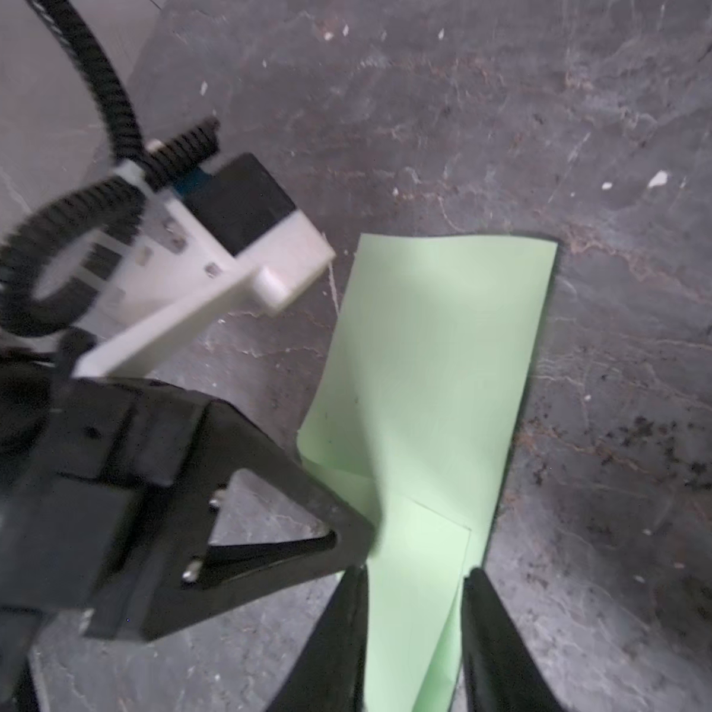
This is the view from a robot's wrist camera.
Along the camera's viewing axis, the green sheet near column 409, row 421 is 6.7 inches out.
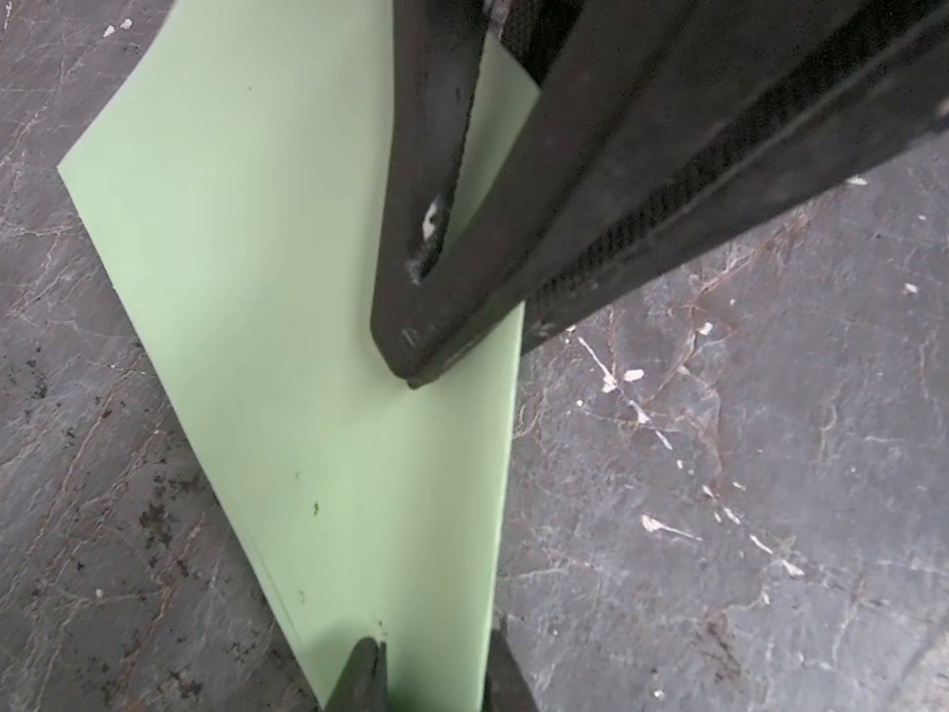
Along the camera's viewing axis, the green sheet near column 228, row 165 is 6.9 inches out.
